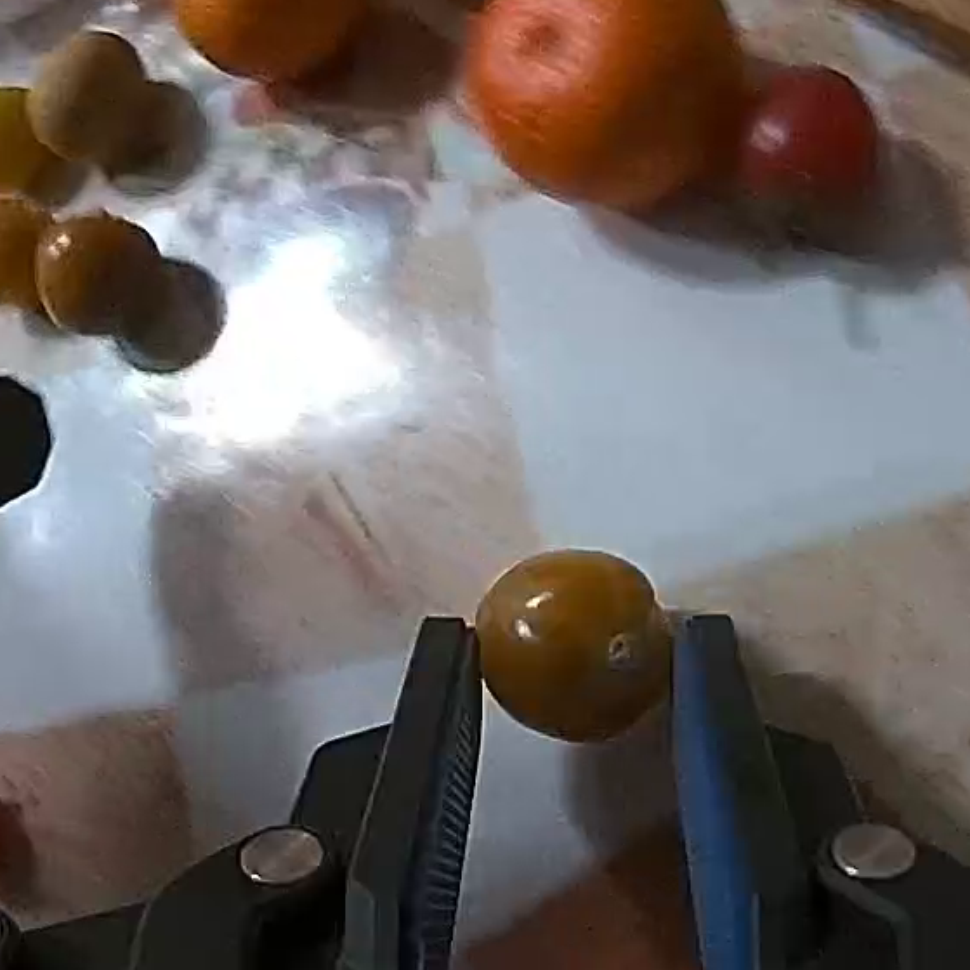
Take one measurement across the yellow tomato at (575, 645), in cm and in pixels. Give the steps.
True span ≈ 2.3 cm
Endpoints: (556, 550), (595, 742)
Apparent span = sqrt((595 - 556)^2 + (742 - 550)^2) = 196 px
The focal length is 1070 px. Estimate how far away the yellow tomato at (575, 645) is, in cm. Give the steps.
Depth = focal length * true span / apparent span = 1070 * 2.3 / 196 = 12.6 cm
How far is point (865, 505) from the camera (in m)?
0.135
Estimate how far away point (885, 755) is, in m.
0.125
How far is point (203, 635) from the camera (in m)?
0.160
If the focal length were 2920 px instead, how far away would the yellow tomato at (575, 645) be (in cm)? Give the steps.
Depth = focal length * true span / apparent span = 2920 * 2.3 / 196 = 34.3 cm
